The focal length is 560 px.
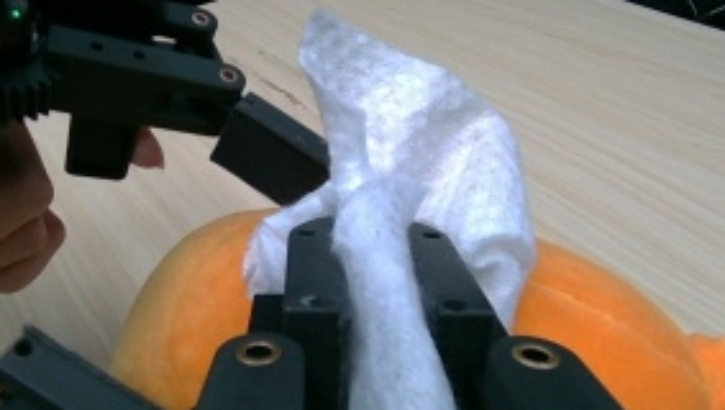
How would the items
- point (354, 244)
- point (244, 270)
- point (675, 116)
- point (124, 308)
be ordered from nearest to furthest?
1. point (354, 244)
2. point (244, 270)
3. point (124, 308)
4. point (675, 116)

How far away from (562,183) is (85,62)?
0.853 feet

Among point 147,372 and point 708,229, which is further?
point 708,229

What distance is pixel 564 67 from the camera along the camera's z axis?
426 mm

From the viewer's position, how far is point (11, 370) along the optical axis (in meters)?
0.085

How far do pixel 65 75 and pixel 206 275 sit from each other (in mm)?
65

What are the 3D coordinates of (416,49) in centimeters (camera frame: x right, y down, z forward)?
(4.0, -12.0, 44.3)

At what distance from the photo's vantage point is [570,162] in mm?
335

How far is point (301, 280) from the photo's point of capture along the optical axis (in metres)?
0.083

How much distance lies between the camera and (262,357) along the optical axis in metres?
0.069

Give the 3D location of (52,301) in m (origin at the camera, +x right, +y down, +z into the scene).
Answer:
(-0.142, 0.044, 0.240)

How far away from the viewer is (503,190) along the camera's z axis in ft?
0.429

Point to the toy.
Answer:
(175, 288)

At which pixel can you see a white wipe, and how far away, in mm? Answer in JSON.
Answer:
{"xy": [406, 147], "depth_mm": 139}

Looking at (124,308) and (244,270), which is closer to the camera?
(244,270)

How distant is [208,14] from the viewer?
166mm

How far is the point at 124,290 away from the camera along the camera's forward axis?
0.248 metres

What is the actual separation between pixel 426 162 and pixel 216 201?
0.186 metres

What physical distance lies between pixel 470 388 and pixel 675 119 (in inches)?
14.08
